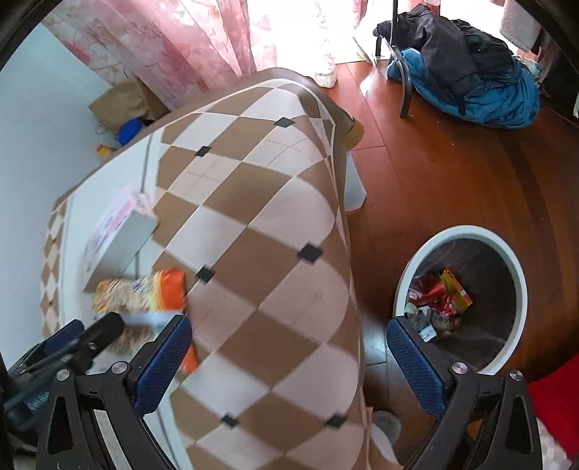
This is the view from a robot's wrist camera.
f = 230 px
Q: Does point column 434, row 356 appear deeper in the image than point column 261, row 138? Write 1 for yes and 0 for no.
A: 0
Q: Say which is nearer to the lens: point column 365, row 330 or point column 116, row 168.
A: Point column 116, row 168
Q: Of point column 185, row 108 and point column 144, row 356, which is a longer way from the camera?
A: Point column 185, row 108
Q: Camera-to-point column 357, row 434 range?
A: About 0.118 m
Q: how far is it point column 434, row 356 to point column 357, row 434
A: About 0.111 m
Q: Length of the straight line joining point column 144, row 356 and point column 261, row 138?
A: About 0.182 m
